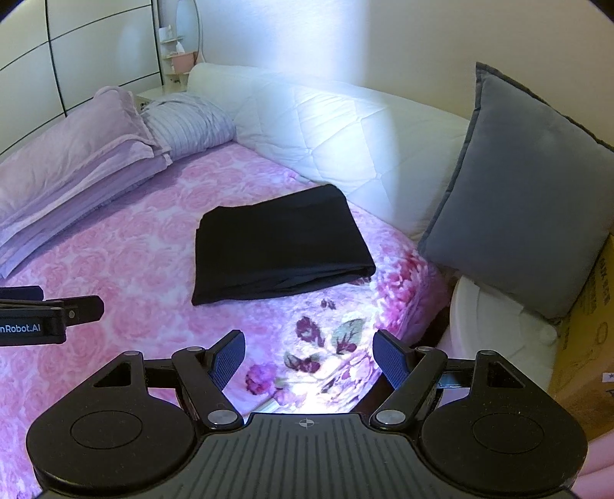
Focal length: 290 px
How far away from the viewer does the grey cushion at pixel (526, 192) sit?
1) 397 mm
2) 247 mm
1
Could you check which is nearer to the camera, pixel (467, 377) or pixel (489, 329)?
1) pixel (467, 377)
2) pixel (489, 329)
1
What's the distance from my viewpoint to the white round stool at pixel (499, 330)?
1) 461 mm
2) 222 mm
1
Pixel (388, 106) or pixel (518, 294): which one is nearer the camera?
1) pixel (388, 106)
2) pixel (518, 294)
2
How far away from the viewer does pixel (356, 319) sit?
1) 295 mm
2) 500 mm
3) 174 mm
2
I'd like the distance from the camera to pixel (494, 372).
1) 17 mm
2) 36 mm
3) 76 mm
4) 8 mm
3
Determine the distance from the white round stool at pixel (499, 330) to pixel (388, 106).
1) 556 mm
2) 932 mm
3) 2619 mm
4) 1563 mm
1
